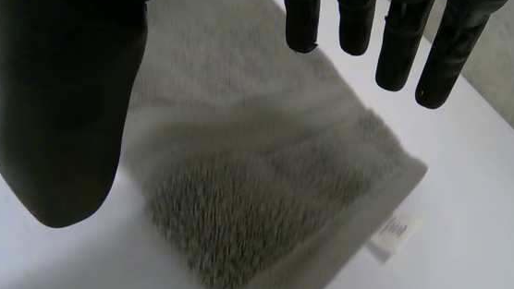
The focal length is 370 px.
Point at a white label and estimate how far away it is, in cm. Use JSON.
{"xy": [401, 226], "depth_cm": 25.9}
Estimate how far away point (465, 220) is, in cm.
31.1
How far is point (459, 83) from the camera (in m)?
0.526
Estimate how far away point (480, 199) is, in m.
0.348
